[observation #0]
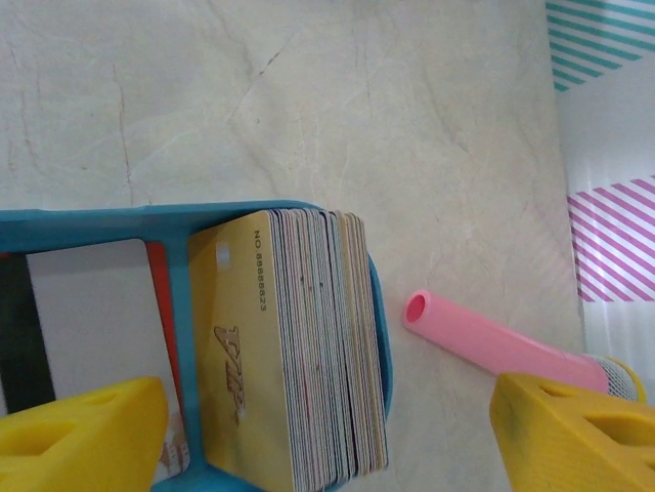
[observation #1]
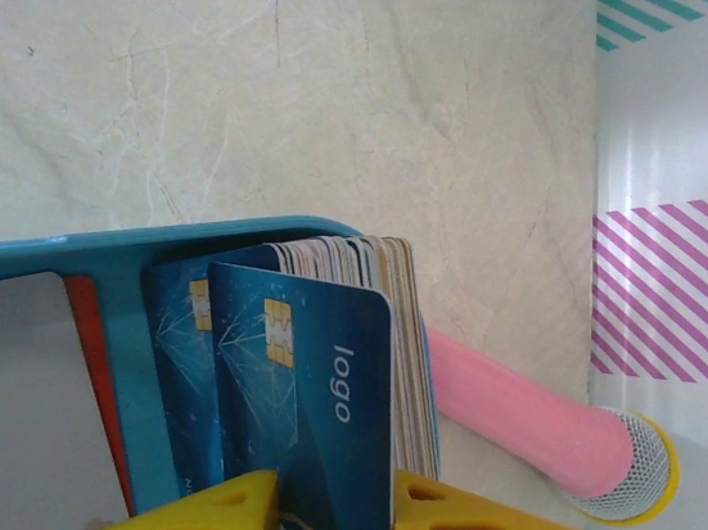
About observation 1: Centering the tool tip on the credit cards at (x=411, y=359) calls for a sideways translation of 0.7 inches right.
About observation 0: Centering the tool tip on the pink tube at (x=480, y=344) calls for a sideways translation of 3.3 inches right.
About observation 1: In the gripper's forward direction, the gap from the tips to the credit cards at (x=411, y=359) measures 0.9 inches.
